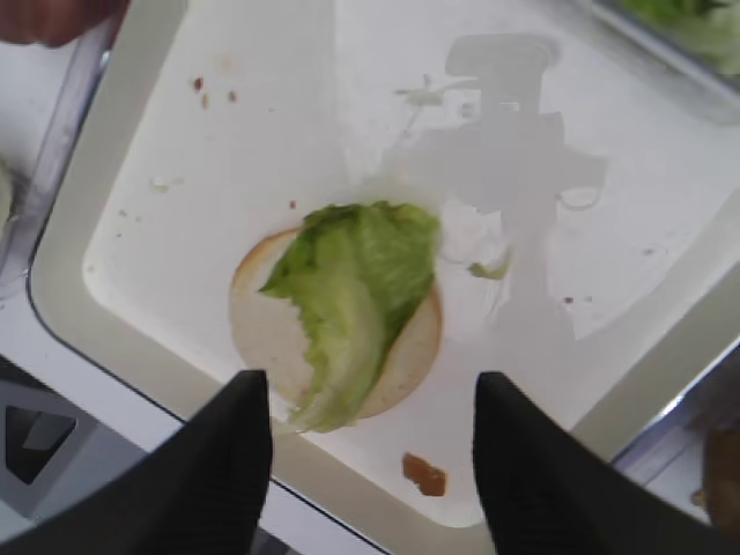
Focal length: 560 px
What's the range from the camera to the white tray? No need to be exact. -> 9 in, roughly.
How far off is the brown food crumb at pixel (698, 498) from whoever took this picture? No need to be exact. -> Roughly 10 in.
